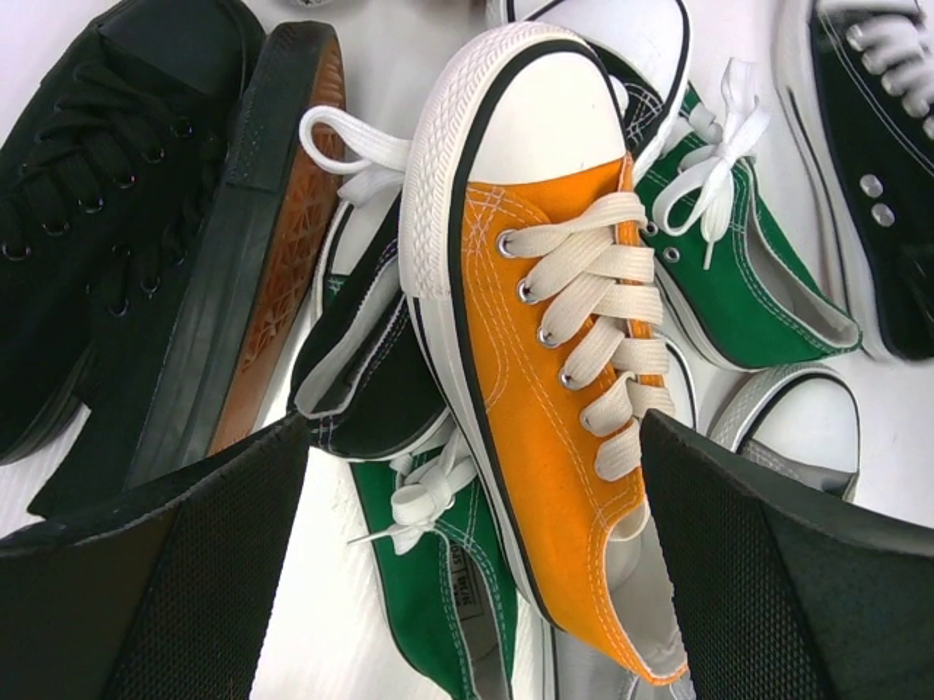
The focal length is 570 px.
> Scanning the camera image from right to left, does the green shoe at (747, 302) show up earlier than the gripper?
Yes.
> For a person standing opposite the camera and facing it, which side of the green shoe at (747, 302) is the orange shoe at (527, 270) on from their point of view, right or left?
Right.
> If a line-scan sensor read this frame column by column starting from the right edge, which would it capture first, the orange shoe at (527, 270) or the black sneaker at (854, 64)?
The black sneaker.
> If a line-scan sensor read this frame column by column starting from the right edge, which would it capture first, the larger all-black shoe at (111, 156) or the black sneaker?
The black sneaker.
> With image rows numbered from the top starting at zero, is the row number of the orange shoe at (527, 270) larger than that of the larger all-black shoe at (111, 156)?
Yes.
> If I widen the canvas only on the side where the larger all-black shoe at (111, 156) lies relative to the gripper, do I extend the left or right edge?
Left.
